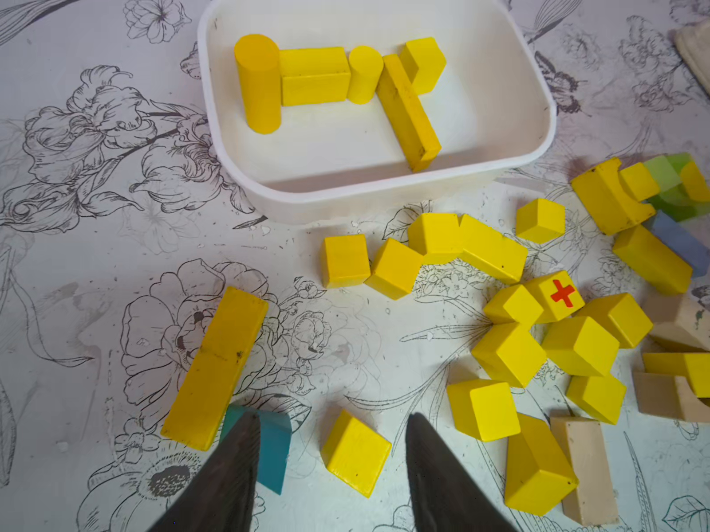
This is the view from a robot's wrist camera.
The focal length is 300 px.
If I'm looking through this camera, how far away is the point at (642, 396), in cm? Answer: Looks like 25.5 cm.
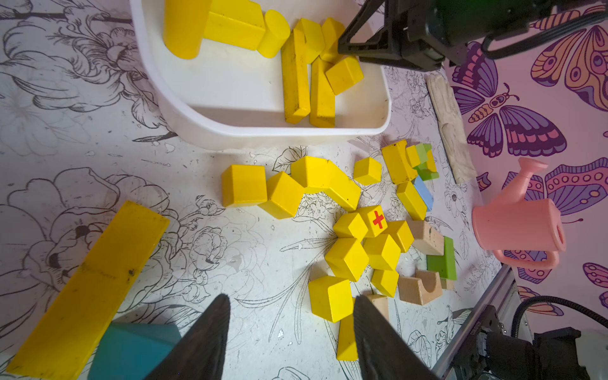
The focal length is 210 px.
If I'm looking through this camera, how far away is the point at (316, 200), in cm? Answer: Looks like 24.6 cm.
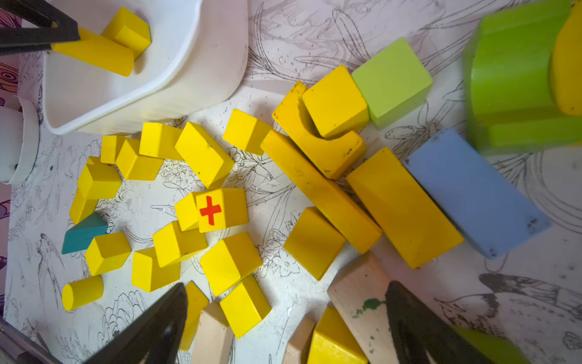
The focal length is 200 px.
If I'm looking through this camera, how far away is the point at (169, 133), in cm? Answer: Looks like 20.0 cm.
